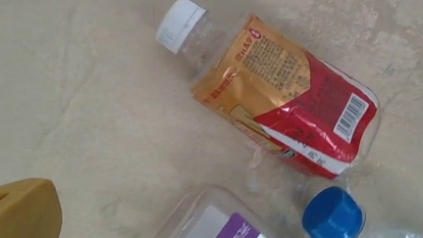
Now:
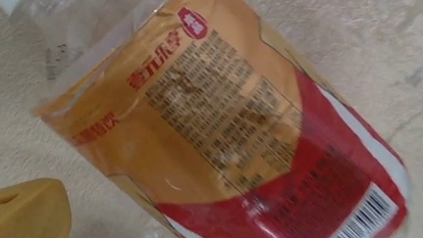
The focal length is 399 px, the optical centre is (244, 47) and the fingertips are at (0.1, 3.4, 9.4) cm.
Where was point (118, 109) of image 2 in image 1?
[233, 71]
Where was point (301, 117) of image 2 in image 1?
[309, 65]
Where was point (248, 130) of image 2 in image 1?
[287, 72]
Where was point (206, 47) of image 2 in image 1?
[262, 41]
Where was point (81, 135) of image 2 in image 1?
[217, 90]
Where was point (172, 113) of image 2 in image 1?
[254, 68]
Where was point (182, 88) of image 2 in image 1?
[256, 58]
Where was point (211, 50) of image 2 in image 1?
[264, 42]
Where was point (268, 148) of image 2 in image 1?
[297, 79]
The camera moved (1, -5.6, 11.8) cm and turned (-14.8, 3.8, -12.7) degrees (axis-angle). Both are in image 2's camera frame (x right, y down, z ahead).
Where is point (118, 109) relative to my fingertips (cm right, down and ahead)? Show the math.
In image 1: (233, 71)
Lens distortion: small
Corrected for the turn = (233, 71) rotated by (14.8, -3.8, 12.7) degrees = (213, -39)
Shift in y = -39 - 109 = -148 px
Pixels from centre = -39 - 47 = -86 px
Depth = (focal length * move down - pixels from centre * move ahead) / shift = (399 * (-5.6) - (-86) * 11.8) / (-148) = (-2234.4 - (-1014.8)) / (-148) = -1219.6 / (-148) = 8.2 cm
Right of the camera = (x - centre x) * depth / focal length = (118 - 244) * 8.2 / 399 = -2.6 cm
Down from the camera = (y - centre y) * depth / focal length = (109 - 47) * 8.2 / 399 = 1.3 cm
Offset = (right, down, depth) - fingertips = (-2.6, 1.3, 8.2) - (0.1, 3.4, 9.4) = (-2.7, -2.1, -1.2) cm
Between the fingers? no
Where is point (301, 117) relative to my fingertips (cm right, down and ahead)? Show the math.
In image 1: (309, 65)
Lens distortion: small
Corrected for the turn = (309, 65) rotated by (14.8, -3.8, 12.7) degrees = (289, -27)
Shift in y = -27 - 117 = -144 px
Pixels from centre = -27 - 47 = -74 px
Depth = (focal length * move down - pixels from centre * move ahead) / shift = (399 * (-5.6) - (-74) * 11.8) / (-144) = (-2234.4 - (-873.2)) / (-144) = -1361.2 / (-144) = 9.5 cm
Right of the camera = (x - centre x) * depth / focal length = (301 - 244) * 9.5 / 399 = 1.4 cm
Down from the camera = (y - centre y) * depth / focal length = (117 - 47) * 9.5 / 399 = 1.7 cm
Offset = (right, down, depth) - fingertips = (1.4, 1.7, 9.5) - (0.1, 3.4, 9.4) = (1.3, -1.7, 0.1) cm
Between the fingers? maybe
